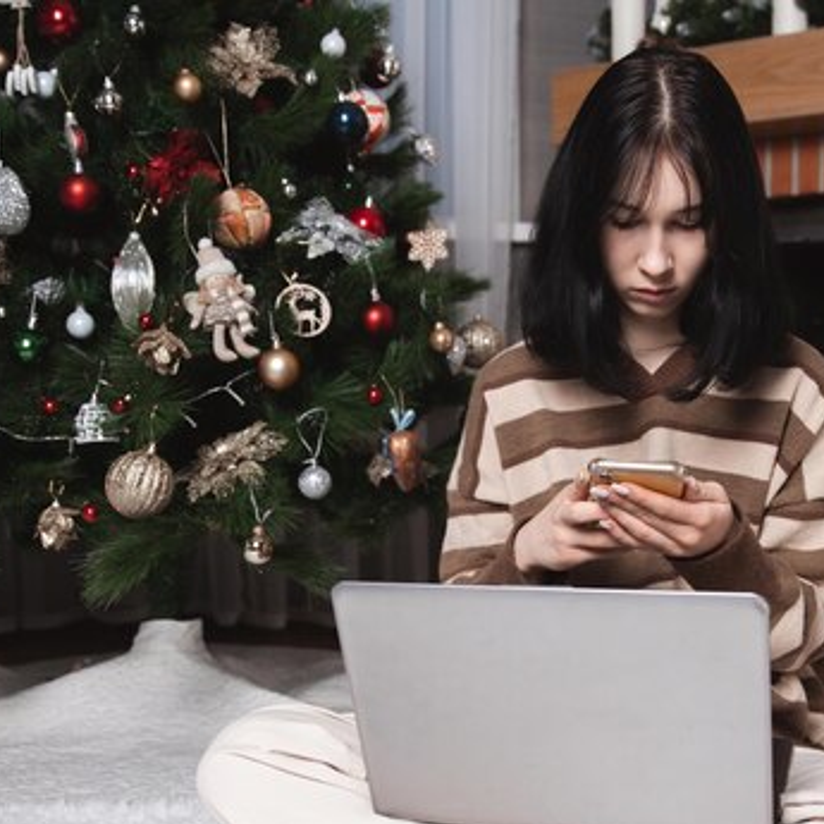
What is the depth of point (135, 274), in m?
1.56
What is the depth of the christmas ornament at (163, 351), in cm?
151.5
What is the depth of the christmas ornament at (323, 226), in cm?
167.3
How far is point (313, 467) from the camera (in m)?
1.63
